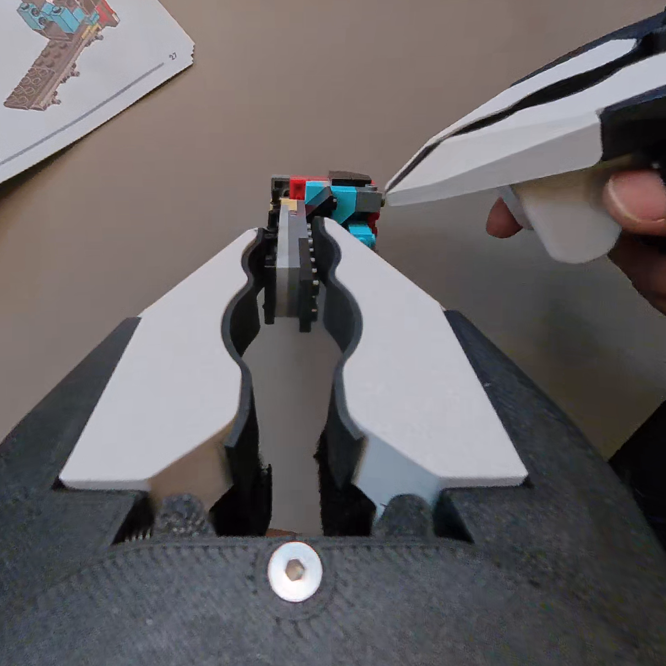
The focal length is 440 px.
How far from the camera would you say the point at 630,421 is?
0.272 metres

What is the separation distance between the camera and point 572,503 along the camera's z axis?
0.068 meters

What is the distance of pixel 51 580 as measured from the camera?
5.5 centimetres

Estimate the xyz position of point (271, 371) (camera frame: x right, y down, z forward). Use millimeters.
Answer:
(-31, 15, 208)

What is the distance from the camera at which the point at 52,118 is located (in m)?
0.168

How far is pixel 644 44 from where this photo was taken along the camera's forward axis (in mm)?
155

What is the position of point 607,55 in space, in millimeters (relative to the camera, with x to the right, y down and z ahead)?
(95, -100, 154)

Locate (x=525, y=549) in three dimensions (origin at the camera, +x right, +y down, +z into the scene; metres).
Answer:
(0.023, 0.026, 0.063)

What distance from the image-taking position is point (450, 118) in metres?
0.228

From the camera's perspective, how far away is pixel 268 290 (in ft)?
0.407

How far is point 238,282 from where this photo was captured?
10.1 centimetres

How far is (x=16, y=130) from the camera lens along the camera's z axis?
16.3 cm
